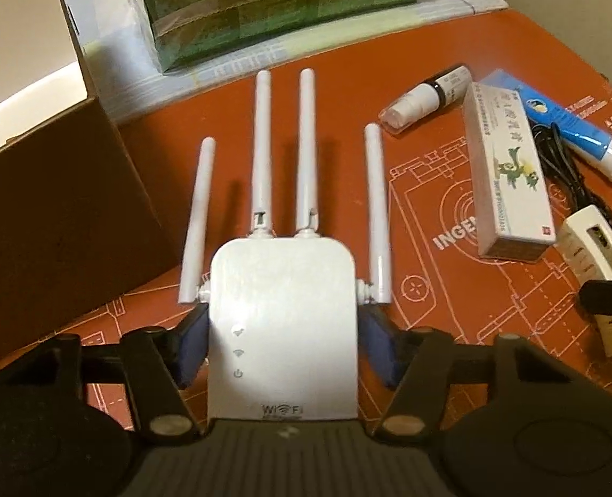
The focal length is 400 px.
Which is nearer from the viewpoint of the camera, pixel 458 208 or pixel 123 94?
pixel 458 208

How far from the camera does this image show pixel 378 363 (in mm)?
124

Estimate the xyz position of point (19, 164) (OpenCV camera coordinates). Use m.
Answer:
(-0.092, -0.025, 0.102)

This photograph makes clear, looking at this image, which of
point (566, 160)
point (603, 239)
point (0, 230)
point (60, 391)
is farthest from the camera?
point (566, 160)

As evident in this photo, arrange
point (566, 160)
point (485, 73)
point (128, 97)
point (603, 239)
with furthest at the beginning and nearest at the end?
point (485, 73)
point (128, 97)
point (566, 160)
point (603, 239)

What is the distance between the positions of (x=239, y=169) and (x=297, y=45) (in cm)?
13.5

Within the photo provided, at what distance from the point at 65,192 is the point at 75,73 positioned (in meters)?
0.238

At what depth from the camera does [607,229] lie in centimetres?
18.8

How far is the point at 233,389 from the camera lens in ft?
0.445

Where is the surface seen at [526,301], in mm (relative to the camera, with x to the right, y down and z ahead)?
(124, 32, 198)

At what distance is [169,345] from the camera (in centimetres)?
10.0

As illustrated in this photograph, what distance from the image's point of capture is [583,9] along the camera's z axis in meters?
0.598

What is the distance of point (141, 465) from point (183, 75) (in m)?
0.293

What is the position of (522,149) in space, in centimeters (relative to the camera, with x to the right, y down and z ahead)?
(13.6, -5.8, 21.6)

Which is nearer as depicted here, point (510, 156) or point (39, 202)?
point (39, 202)

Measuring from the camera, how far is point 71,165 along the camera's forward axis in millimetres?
117

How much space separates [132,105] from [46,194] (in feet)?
0.579

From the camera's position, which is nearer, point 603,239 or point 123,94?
point 603,239

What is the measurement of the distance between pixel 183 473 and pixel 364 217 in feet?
0.618

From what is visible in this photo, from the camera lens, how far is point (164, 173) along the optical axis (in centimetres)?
23.8

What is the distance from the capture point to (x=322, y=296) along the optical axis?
14.5 cm

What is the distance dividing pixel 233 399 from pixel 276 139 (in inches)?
6.76

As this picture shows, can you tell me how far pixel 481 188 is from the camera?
0.216 metres
